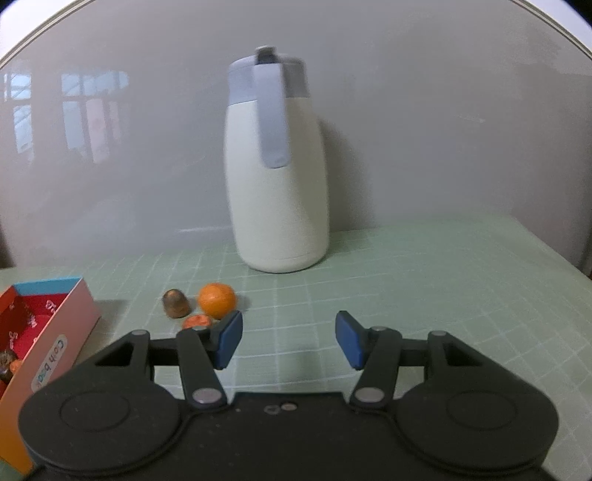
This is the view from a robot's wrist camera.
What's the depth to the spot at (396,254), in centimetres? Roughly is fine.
37 cm
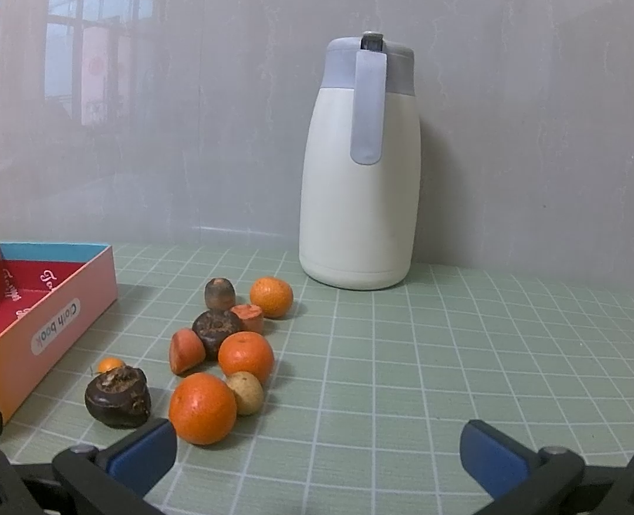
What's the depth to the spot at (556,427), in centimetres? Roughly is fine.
27 cm
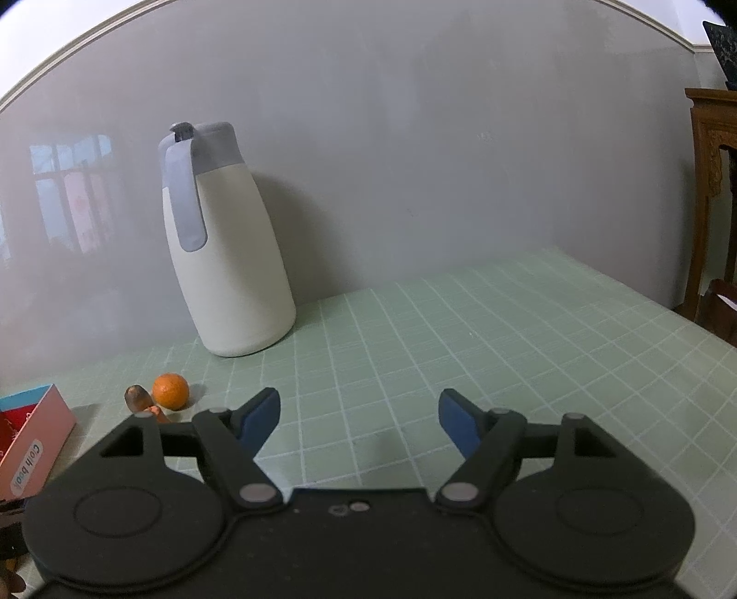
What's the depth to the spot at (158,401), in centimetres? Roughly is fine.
30 cm
